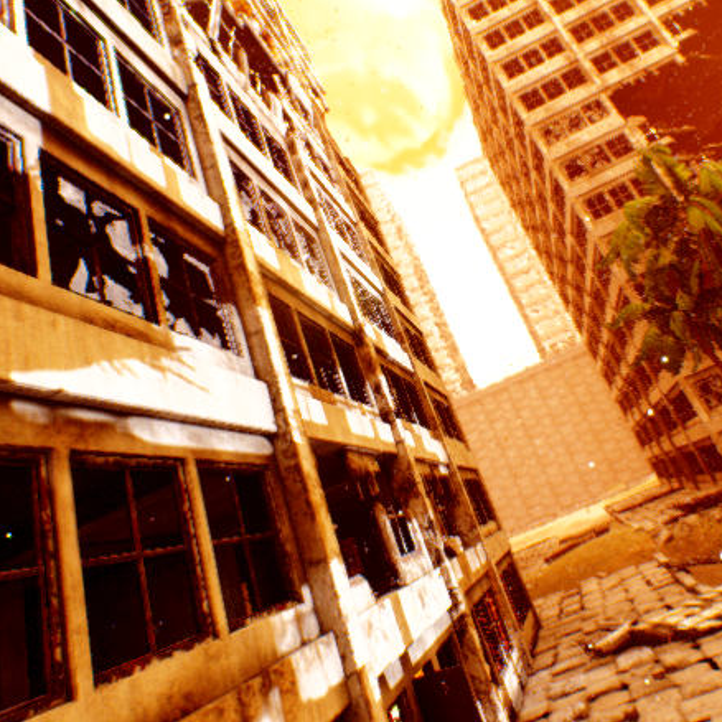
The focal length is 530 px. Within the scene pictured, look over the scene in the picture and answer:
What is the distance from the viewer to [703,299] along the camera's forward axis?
16906 mm

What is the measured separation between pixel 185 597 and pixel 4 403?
10.1 metres

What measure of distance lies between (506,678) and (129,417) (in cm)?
1117

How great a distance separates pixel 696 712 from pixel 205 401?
9.02 metres

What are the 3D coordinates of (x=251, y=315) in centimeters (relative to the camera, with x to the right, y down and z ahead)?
(-147, -66, 747)

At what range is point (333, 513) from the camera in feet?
63.7

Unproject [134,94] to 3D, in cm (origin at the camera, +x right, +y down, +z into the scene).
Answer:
(-374, -448, 893)

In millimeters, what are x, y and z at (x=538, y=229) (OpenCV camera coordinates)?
(16139, -11935, 45359)

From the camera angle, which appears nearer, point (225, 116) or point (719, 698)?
point (719, 698)

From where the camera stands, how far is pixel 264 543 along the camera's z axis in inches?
262

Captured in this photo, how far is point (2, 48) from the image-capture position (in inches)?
200

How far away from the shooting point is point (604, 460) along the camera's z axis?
66.3 metres

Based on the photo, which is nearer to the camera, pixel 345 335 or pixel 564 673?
pixel 345 335

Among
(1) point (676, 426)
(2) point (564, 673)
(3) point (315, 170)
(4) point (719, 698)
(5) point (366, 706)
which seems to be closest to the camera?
(5) point (366, 706)

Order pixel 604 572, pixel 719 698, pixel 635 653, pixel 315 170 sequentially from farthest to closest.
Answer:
pixel 604 572 > pixel 315 170 > pixel 635 653 > pixel 719 698

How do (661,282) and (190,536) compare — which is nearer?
(190,536)

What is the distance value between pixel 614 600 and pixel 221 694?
56.0 ft

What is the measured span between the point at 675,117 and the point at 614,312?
680 inches

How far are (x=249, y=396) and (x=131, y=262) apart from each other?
199 cm

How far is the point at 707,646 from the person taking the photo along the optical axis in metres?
10.6

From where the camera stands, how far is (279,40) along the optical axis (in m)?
21.1

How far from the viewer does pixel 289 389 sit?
7.27m

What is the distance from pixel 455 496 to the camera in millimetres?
15536
